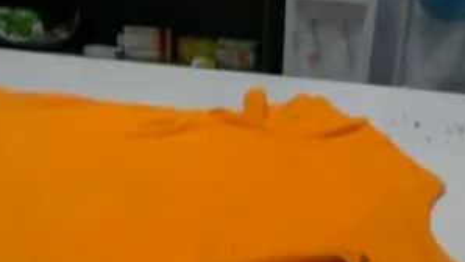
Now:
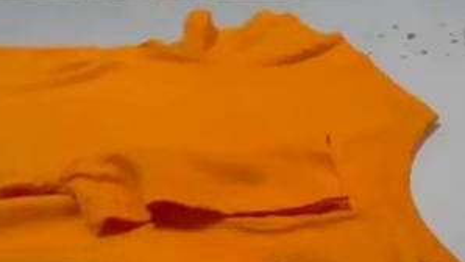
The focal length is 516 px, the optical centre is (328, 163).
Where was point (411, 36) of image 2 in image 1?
[416, 125]
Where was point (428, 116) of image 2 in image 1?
[439, 185]
